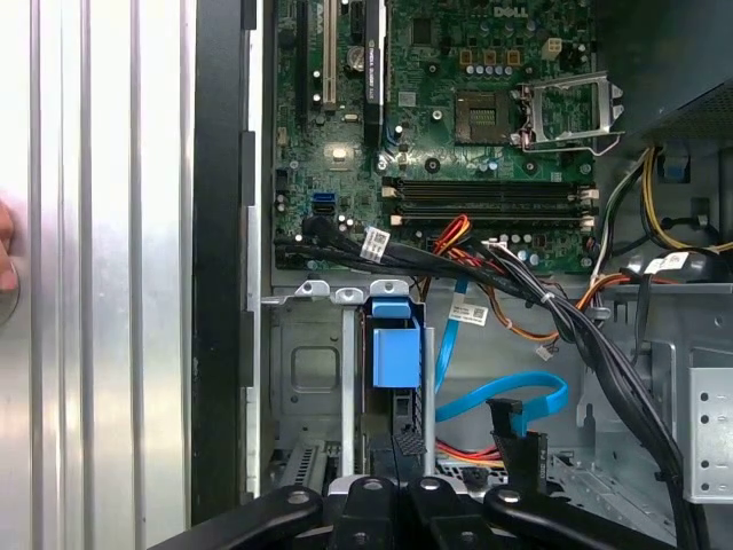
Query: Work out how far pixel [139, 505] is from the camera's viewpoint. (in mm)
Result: around 358 millimetres
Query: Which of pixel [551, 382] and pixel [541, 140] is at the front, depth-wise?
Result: pixel [551, 382]
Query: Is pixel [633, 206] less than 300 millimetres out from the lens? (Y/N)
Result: N
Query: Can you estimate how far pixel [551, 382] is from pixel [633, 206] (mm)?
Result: around 211 millimetres
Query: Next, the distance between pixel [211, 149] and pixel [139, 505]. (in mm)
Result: around 312 millimetres
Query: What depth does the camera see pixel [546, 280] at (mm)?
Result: around 352 millimetres
